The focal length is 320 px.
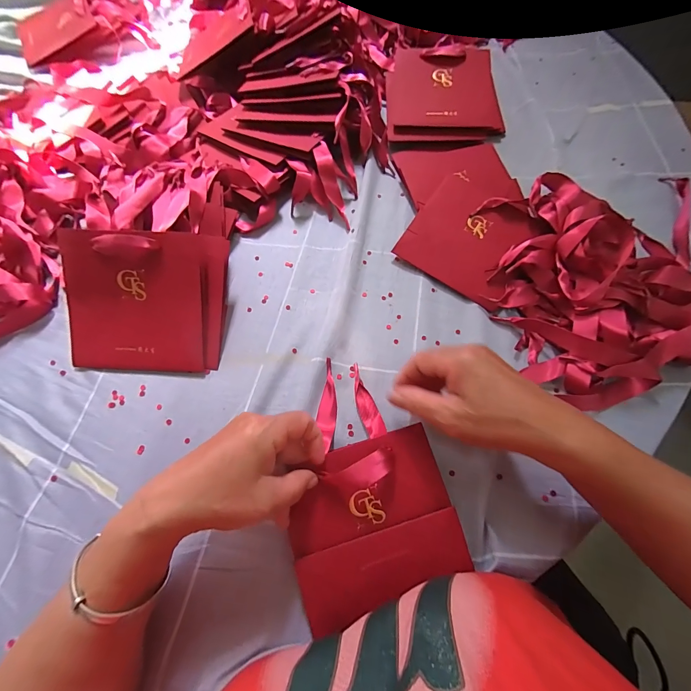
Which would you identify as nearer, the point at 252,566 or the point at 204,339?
the point at 252,566

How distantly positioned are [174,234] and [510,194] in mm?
408

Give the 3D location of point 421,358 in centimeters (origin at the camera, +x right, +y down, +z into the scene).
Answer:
(6.3, 1.1, 26.2)

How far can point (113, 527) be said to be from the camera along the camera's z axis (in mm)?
202

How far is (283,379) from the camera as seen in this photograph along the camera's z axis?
13.09 inches

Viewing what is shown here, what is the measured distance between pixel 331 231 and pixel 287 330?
15.1 centimetres

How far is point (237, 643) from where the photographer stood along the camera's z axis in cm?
25.4

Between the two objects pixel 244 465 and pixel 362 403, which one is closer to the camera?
pixel 244 465

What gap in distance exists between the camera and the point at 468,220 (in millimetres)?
400

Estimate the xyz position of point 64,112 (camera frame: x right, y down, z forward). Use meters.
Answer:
(-0.414, -0.344, 0.473)

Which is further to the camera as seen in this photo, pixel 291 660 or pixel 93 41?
pixel 93 41

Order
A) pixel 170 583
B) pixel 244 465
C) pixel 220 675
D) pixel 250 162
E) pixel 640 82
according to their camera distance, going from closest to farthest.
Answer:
pixel 244 465 < pixel 220 675 < pixel 170 583 < pixel 250 162 < pixel 640 82

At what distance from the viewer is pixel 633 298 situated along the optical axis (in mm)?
335

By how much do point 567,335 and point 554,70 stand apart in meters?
0.56

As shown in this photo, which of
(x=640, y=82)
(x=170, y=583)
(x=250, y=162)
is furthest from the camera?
(x=640, y=82)

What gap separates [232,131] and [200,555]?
0.51 metres

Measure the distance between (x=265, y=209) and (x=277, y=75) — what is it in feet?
0.72

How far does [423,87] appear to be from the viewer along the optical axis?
48.1 centimetres

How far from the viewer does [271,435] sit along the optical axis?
223 millimetres

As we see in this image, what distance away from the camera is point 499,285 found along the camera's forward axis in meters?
0.36

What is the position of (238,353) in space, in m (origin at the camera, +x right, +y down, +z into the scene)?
(-0.116, 0.009, 0.348)

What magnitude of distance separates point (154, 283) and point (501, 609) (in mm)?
386

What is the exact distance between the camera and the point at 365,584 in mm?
242
